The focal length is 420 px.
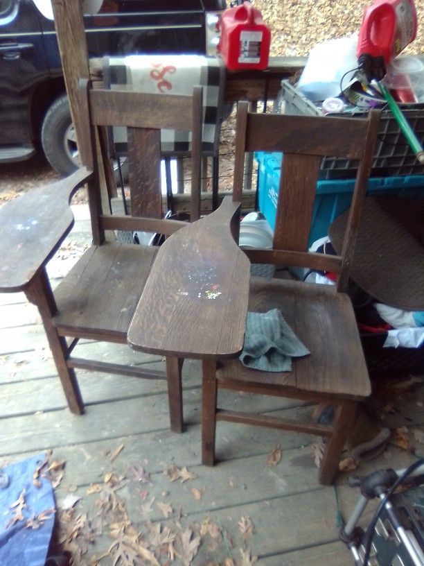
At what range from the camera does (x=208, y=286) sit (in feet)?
3.20

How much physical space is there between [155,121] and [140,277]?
1.68 feet

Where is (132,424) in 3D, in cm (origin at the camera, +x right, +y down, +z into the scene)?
(-30, 53, 157)

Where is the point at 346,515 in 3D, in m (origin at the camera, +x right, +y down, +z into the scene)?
(0.43, 0.74, 1.33)

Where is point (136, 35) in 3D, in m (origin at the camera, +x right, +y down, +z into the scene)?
(-0.44, -1.44, 2.45)

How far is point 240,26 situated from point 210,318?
1.27 meters

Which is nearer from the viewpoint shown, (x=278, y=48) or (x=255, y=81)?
(x=255, y=81)

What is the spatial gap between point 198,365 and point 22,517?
0.82 m

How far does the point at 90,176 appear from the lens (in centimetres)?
139

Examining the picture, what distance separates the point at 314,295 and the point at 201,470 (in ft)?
2.33

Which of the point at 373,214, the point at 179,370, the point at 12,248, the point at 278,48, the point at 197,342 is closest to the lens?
the point at 197,342

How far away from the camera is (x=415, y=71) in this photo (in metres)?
1.54

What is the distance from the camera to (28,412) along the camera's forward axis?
1.59 m

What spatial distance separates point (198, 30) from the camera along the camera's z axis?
2.50 m

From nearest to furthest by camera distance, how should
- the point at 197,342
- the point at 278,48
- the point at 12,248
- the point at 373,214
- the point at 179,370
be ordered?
the point at 197,342 → the point at 12,248 → the point at 179,370 → the point at 373,214 → the point at 278,48

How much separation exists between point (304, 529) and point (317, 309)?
0.68 m

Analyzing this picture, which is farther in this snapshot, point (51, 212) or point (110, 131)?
point (110, 131)

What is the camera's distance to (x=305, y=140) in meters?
1.21

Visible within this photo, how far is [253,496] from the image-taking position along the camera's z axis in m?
1.37

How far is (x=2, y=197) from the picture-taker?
2.95m

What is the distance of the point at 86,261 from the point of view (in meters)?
1.50

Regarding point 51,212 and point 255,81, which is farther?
point 255,81

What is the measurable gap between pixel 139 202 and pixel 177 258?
0.50 meters
